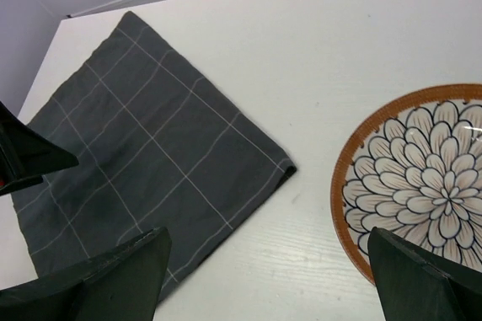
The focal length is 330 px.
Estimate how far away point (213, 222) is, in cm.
38.4
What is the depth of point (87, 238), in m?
0.46
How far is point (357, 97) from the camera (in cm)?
37.1
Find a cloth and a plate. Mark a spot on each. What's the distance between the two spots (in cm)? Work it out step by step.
Cloth: pixel (171, 157), depth ≈ 44.6 cm
Plate: pixel (439, 169), depth ≈ 30.4 cm
Gap in the image plane ≈ 28.8 cm
Depth gap = 44.6 - 30.4 = 14.2 cm
Straight-line distance = √(gap in the image plane² + depth gap²) = √(28.8² + 14.2²) = 32.1 cm
